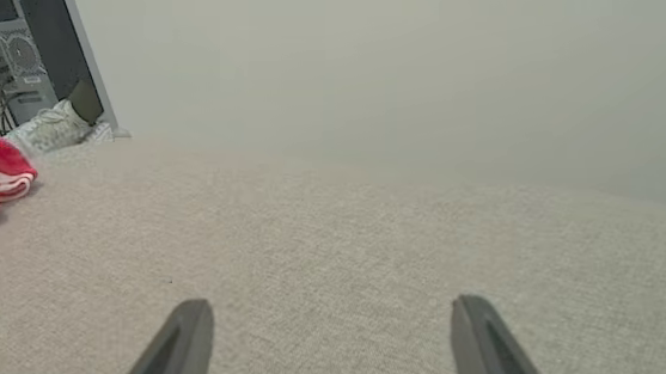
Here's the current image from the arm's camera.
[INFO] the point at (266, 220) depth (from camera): 30.7 centimetres
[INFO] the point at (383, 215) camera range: 29.6 centimetres
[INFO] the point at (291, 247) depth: 27.3 centimetres
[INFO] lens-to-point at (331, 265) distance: 25.2 centimetres
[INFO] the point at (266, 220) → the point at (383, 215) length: 6.1 centimetres
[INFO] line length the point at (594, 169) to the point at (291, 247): 40.0 centimetres
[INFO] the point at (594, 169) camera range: 56.6 centimetres
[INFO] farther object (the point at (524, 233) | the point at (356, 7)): the point at (356, 7)
